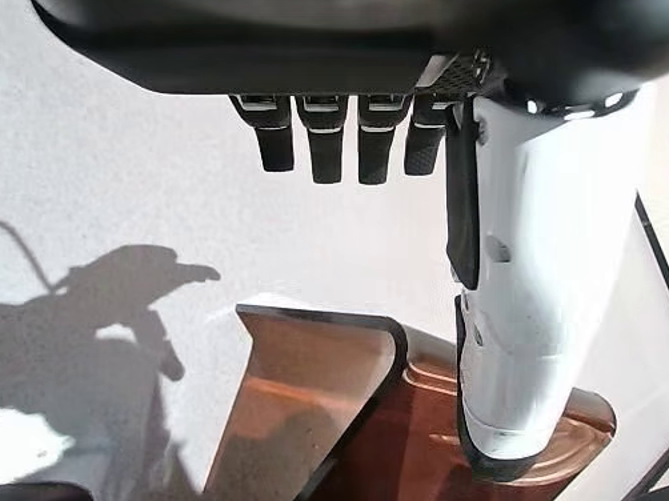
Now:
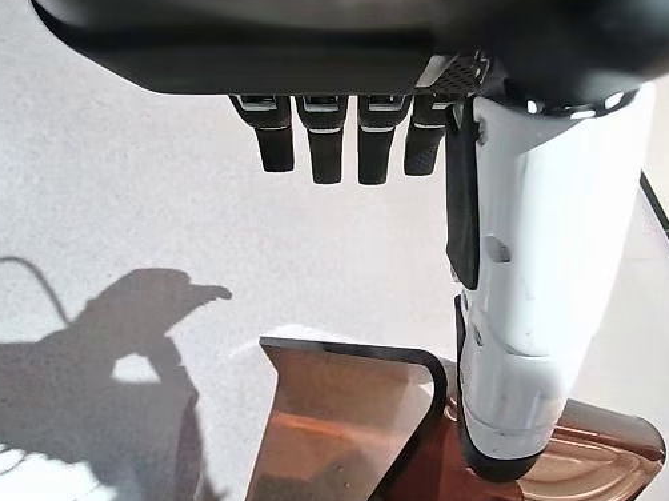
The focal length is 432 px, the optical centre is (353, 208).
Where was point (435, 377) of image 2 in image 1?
[396, 342]
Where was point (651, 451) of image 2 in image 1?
[602, 423]
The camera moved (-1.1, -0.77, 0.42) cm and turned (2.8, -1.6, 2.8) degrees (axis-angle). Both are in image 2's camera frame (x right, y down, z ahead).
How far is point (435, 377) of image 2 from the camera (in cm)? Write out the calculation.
In image 1: (396, 342)
Lens distortion: small
Without the rotation = (396, 342) rotated by (-2.8, 1.6, -2.8) degrees = (416, 363)
Disparity in x = 416 − 435 = -19 px
Pixels from centre = 416 − 353 = 63 px
Depth = (focal length × move right − pixels from centre × move ahead) / disparity = (432 × (-1.1) − 63 × 0.42) / (-19) = (-475.2 − 26.46) / (-19) = -501.66 / (-19) = 26.4 cm
